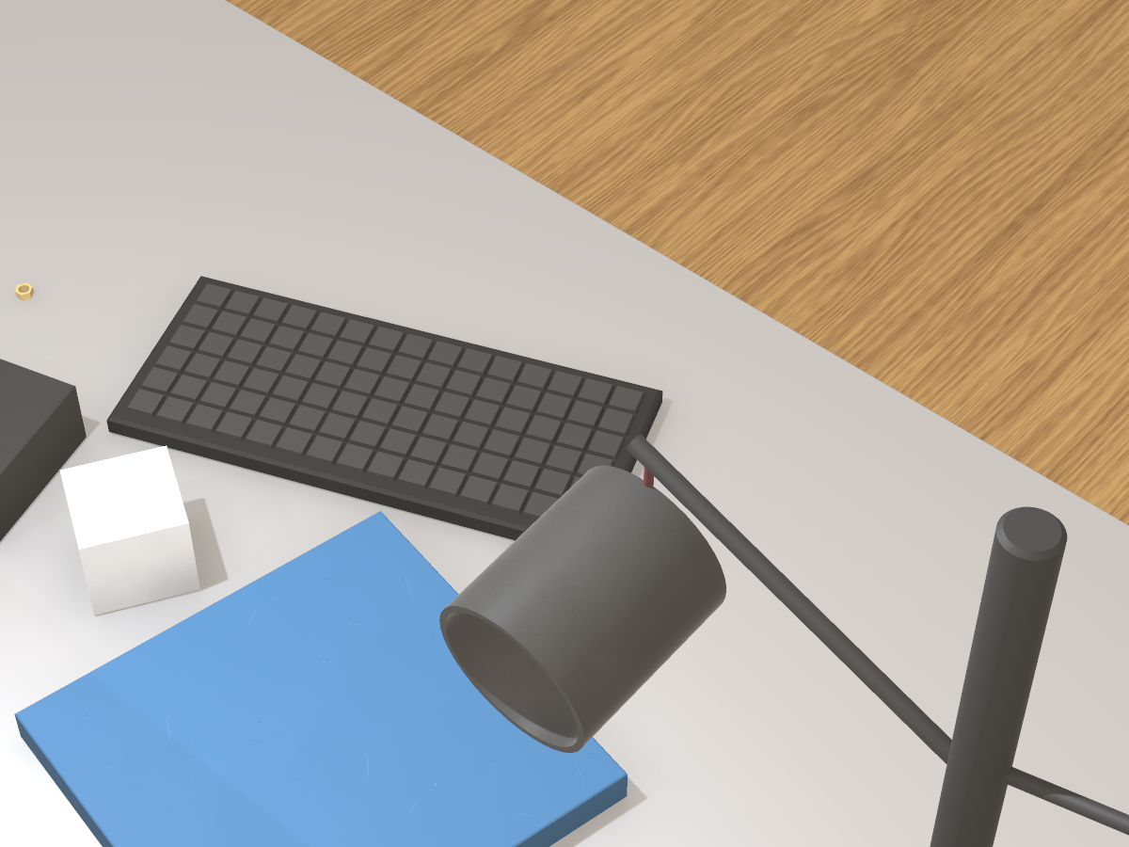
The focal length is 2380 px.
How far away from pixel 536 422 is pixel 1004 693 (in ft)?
2.048

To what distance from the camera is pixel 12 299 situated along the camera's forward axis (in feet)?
4.855

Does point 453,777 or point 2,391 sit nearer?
point 453,777

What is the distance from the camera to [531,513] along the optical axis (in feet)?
4.392

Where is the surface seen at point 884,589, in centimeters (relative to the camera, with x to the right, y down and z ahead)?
(17.8, 9.2, 132.3)

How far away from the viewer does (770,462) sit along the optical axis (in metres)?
1.388

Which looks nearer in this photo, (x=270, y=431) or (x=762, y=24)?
(x=270, y=431)

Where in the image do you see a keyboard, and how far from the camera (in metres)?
(378, 408), 1.394 metres

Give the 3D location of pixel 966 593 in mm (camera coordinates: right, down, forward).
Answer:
(224, 94, 1322)

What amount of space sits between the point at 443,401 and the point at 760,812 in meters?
0.325

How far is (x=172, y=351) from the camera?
142.5 centimetres

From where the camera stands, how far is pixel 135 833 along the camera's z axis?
1189mm

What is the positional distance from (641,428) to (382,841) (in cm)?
31.8

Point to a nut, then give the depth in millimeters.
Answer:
(23, 289), 1484 millimeters

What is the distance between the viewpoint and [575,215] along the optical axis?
60.40 inches

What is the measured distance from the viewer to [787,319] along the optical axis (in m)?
2.752

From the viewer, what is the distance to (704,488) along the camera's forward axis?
1.374 m

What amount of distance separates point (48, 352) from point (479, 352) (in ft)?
0.868

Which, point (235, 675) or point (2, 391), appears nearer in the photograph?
point (235, 675)
